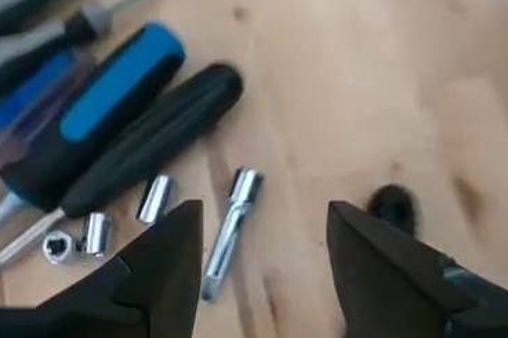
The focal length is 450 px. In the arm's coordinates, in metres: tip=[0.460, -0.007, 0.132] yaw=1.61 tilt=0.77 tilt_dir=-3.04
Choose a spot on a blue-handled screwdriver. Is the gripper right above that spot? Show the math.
Blue-handled screwdriver: at (93, 108)
Spot straight below the gripper: (261, 276)
Error right in the image ~ -0.085 m
Error up in the image ~ 0.080 m
Image right, in the arm's axes = (cos(yaw), sin(yaw)) = (cos(1.61), sin(1.61)) = (-0.039, 0.999)
Image up, in the arm's axes = (-sin(yaw), cos(yaw)) = (-0.999, -0.039)
Move = error right * image right + error up * image up = -0.085 * (-0.039, 0.999) + 0.080 * (-0.999, -0.039) = (-0.077, -0.088) m
Goal = tip + move = (0.460, -0.007) + (-0.077, -0.088) = (0.383, -0.095) m
Distance to move = sqrt((-0.077)**2 + (-0.088)**2) = 0.117 m
Lined up (within 0.02 m)? 0.117 >= 0.02, so no
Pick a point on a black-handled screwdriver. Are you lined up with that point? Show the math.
Black-handled screwdriver: at (144, 137)
Spot straight below the gripper: (261, 276)
Error right in the image ~ -0.059 m
Error up in the image ~ 0.067 m
Image right, in the arm's axes = (cos(yaw), sin(yaw)) = (cos(1.61), sin(1.61)) = (-0.039, 0.999)
Image up, in the arm's axes = (-sin(yaw), cos(yaw)) = (-0.999, -0.039)
Move = error right * image right + error up * image up = -0.059 * (-0.039, 0.999) + 0.067 * (-0.999, -0.039) = (-0.065, -0.062) m
Goal = tip + move = (0.460, -0.007) + (-0.065, -0.062) = (0.395, -0.069) m
Distance to move = sqrt((-0.065)**2 + (-0.062)**2) = 0.090 m
Lined up (within 0.02 m)? 0.090 >= 0.02, so no
